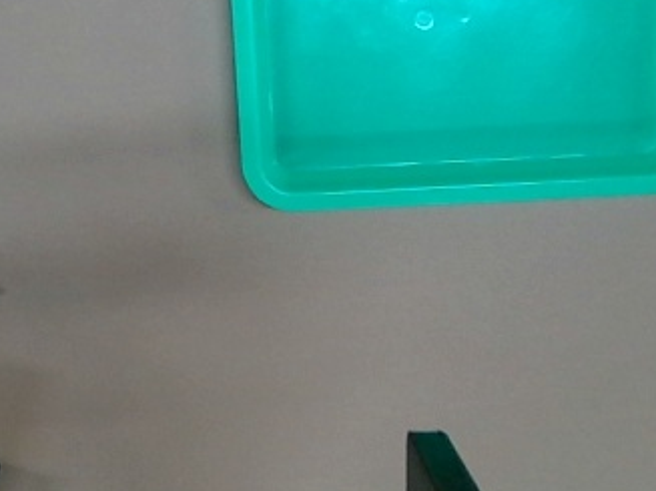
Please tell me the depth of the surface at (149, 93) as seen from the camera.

56.0 centimeters

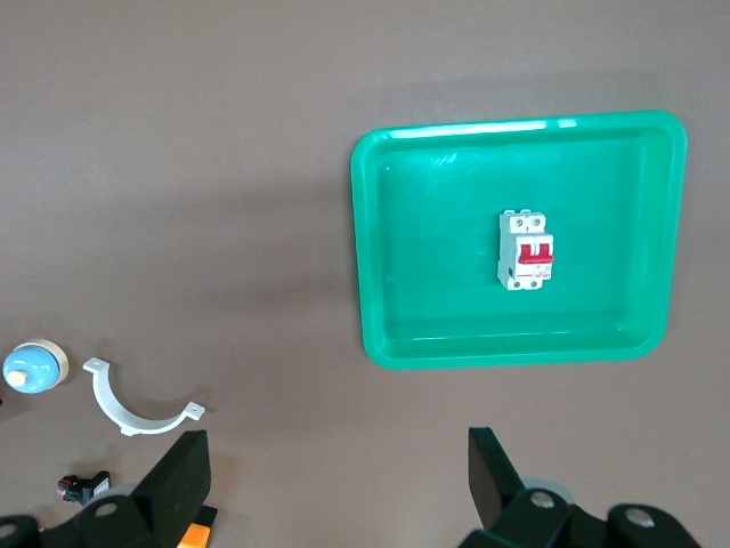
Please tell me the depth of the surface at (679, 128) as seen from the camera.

41.7 centimeters

